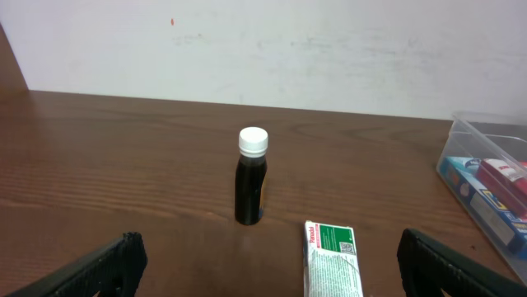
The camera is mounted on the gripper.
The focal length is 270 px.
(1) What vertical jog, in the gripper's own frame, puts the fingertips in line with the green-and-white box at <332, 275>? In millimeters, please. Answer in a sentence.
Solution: Shift 130 mm down to line up.
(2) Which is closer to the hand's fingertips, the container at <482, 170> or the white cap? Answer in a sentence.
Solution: That's the white cap.
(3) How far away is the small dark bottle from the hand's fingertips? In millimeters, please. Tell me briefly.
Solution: Approximately 185 mm.
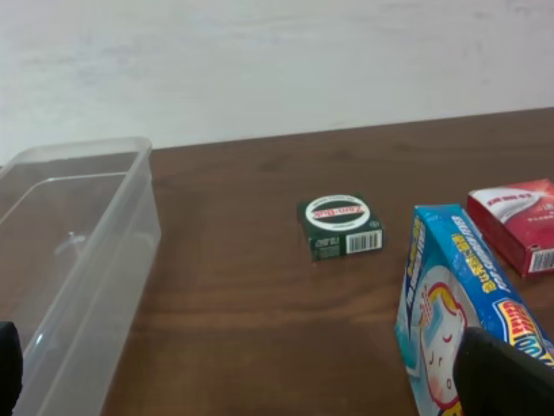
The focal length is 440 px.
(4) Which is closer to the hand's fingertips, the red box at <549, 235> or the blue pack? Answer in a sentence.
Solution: That's the blue pack.
